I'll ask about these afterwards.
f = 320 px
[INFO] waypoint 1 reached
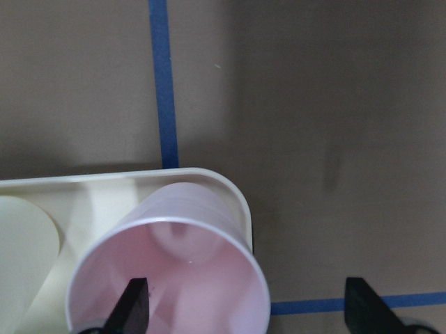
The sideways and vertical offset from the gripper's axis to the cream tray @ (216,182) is 1.7cm to the left and 4.5cm up.
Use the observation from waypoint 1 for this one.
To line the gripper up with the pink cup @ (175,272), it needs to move 4.2cm to the left.
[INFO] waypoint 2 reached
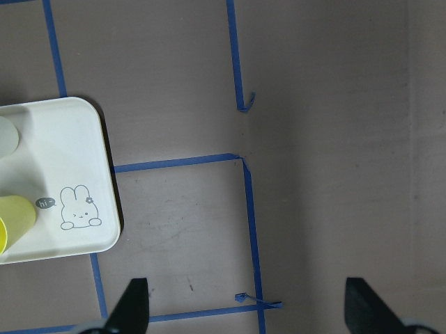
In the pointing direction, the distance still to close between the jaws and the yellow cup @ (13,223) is 23.9cm.
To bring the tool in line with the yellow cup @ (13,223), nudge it left.
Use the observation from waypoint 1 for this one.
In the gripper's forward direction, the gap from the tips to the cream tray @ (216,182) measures 3.8cm.
